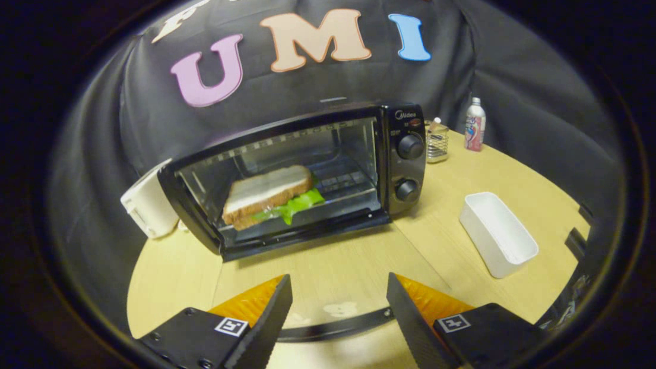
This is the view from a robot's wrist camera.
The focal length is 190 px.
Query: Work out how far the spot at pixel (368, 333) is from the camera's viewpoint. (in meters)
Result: 0.146m from the camera.
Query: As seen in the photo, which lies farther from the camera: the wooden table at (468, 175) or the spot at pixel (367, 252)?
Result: The wooden table at (468, 175), by depth.
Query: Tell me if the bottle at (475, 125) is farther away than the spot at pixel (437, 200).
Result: yes
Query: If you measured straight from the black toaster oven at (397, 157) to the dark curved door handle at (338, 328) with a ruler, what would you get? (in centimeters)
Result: I'd say 24.2cm.
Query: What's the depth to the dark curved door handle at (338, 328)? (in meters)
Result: About 0.154m.
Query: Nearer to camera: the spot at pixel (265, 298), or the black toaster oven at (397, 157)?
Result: I'd say the spot at pixel (265, 298).
